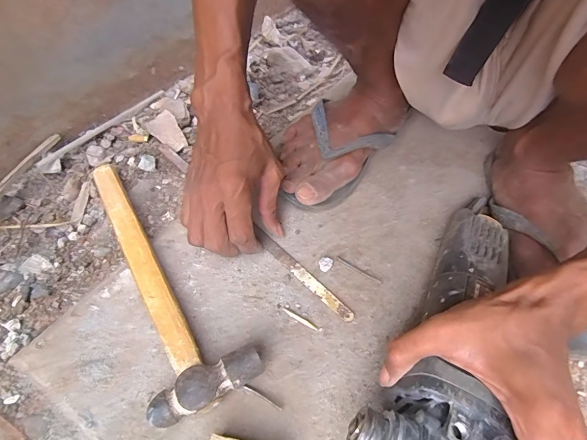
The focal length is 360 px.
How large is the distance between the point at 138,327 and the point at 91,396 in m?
0.06

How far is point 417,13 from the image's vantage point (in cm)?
27.0

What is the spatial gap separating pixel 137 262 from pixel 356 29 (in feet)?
0.90

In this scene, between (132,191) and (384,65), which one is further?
(132,191)

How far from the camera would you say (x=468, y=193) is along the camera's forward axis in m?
0.43

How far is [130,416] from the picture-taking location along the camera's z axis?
0.879 feet

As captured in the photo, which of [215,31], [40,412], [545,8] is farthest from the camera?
[215,31]

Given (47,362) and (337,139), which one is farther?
(337,139)

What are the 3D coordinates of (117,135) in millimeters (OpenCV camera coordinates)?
(-227, -108, 461)

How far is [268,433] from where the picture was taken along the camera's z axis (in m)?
0.27

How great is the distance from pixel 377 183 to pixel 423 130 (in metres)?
0.12

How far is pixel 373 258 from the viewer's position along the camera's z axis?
14.64 inches

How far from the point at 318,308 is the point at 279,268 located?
0.182 feet

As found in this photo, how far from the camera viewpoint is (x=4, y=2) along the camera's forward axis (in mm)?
319

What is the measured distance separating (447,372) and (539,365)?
0.05 m

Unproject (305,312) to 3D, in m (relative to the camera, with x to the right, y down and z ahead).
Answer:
(0.011, 0.086, 0.331)

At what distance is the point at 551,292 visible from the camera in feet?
0.77

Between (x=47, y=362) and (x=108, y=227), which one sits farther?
(x=108, y=227)

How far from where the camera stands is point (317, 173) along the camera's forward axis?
394 mm

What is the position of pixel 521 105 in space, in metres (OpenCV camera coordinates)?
(0.207, -0.104, 0.331)

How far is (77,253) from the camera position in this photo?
0.36m

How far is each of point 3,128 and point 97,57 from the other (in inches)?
5.03

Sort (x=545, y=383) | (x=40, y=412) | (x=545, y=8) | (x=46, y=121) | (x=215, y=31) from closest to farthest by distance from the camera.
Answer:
(x=545, y=383), (x=545, y=8), (x=40, y=412), (x=215, y=31), (x=46, y=121)
